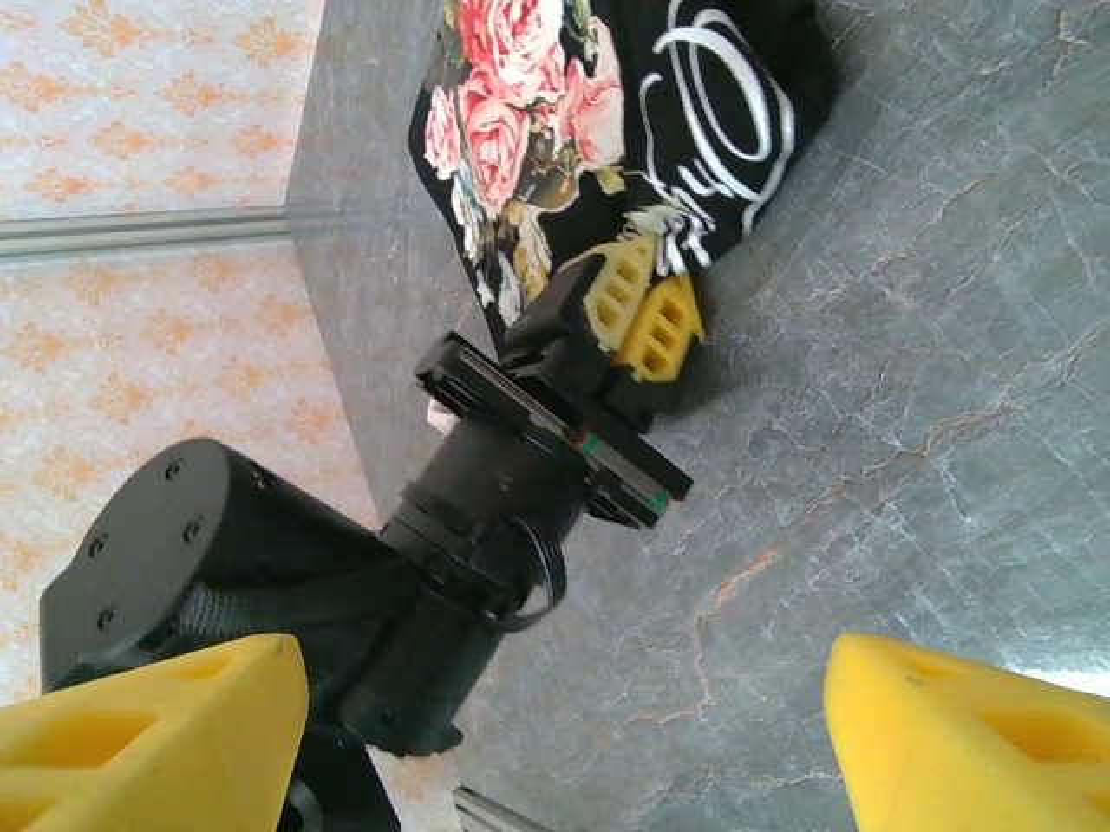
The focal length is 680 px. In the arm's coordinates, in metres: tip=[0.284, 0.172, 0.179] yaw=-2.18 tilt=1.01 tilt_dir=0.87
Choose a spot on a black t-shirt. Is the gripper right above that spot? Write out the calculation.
Black t-shirt: pixel (580, 125)
Going straight down, the gripper lands at: (1097, 420)
Gap right in the picture ≈ -0.169 m
Gap up in the picture ≈ 0.072 m
Picture right, in the arm's axes = (cos(yaw), sin(yaw)) = (cos(-2.18), sin(-2.18)) = (-0.572, -0.820)
Picture up, in the arm's axes = (-sin(yaw), cos(yaw)) = (0.820, -0.572)
Move = gap right × picture right + gap up × picture up = -0.169 × (-0.572, -0.820) + 0.072 × (0.820, -0.572) = (0.156, 0.097) m
Goal = tip + move = (0.284, 0.172) + (0.156, 0.097) = (0.440, 0.269) m
Distance to move = √(0.156² + 0.097²) = 0.184 m
Lined up (within 0.02 m)? 0.184 ≥ 0.02, so no
